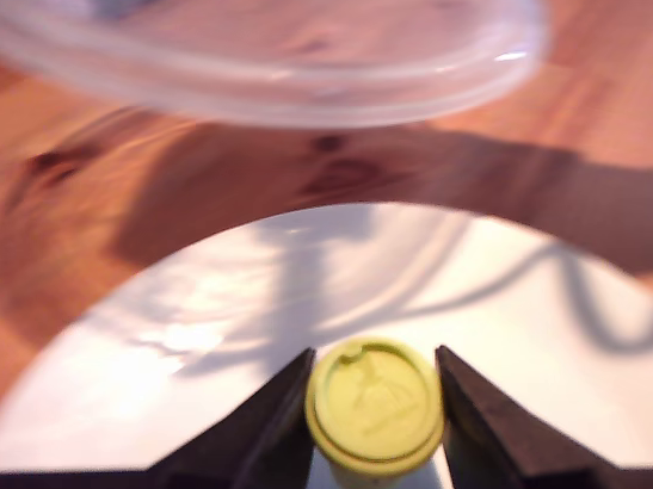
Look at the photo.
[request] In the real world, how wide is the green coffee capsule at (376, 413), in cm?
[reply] About 2.8 cm.
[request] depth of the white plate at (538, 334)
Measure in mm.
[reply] About 170 mm.
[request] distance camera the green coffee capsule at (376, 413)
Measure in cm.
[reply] About 10.8 cm.
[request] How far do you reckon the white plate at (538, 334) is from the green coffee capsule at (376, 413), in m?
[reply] About 0.081 m.
